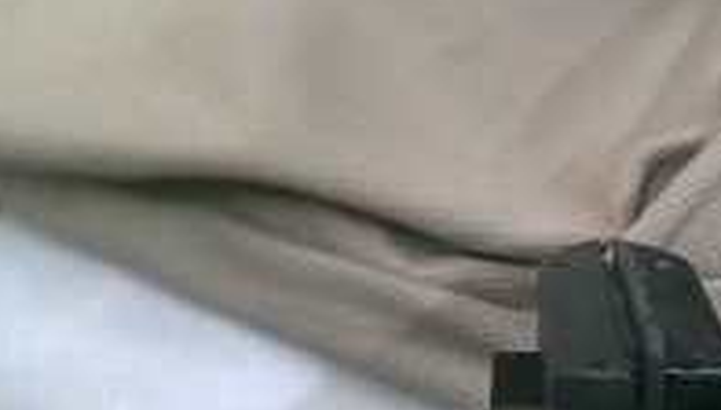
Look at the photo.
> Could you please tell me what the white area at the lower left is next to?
The white area is next to the edge of the beige fabric.
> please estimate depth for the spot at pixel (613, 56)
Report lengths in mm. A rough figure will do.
About 144 millimetres.
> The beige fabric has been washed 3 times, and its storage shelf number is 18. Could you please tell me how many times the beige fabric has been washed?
The beige fabric has been washed 3 times.
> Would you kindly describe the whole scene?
A beige, textured piece of fabric with soft folds fills most of the view. A dark gripper is at the lower right, where the material is bunched up, and a plain white area shows at the lower left.
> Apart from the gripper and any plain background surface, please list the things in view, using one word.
Fabric
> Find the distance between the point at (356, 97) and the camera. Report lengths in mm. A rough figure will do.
About 123 millimetres.
